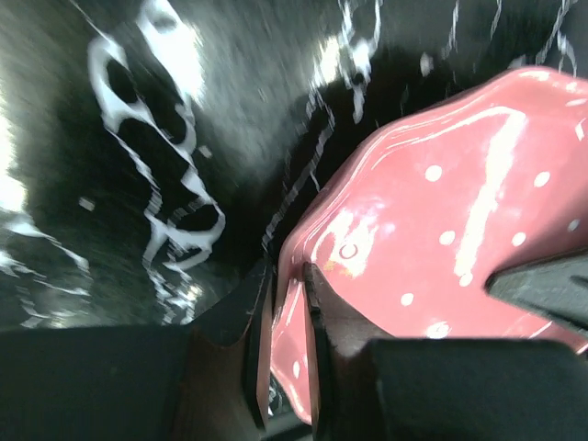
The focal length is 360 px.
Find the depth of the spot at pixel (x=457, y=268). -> 17.3 cm.
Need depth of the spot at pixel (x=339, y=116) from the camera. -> 13.3 cm.
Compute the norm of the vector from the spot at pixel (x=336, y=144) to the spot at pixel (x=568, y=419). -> 12.0 cm.
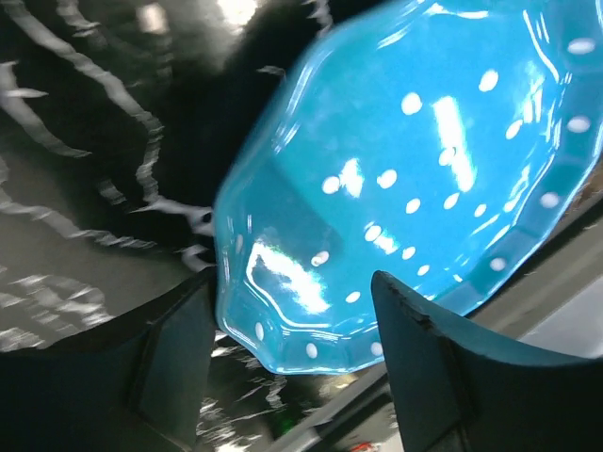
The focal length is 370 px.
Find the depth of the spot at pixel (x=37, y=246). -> 11.5 cm.
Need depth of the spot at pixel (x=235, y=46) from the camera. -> 10.6 cm.
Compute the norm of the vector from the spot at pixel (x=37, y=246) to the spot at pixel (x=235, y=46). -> 8.7 cm.
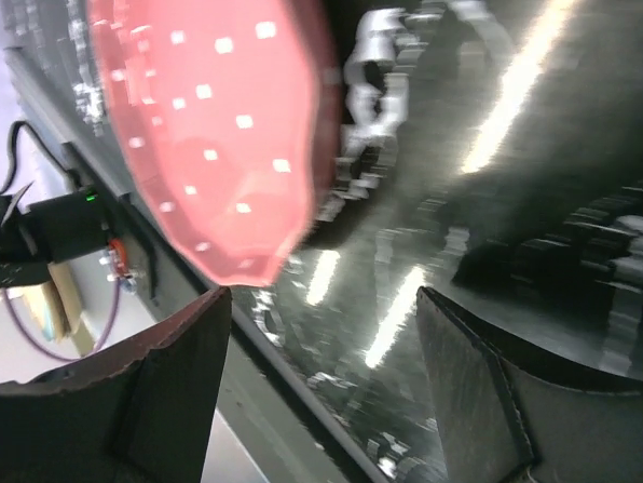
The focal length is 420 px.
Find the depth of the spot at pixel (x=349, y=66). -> 15.2 cm.
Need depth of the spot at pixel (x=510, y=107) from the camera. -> 11.6 cm.
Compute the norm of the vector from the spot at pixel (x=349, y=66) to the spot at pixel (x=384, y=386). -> 14.3 cm.
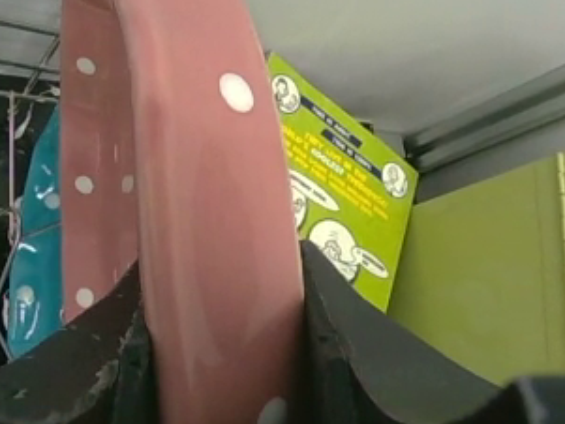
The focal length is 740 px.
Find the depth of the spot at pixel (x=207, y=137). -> 10.7 cm.
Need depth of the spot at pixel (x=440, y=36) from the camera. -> 43.6 cm.
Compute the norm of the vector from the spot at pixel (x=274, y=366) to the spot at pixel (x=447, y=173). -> 51.7 cm.
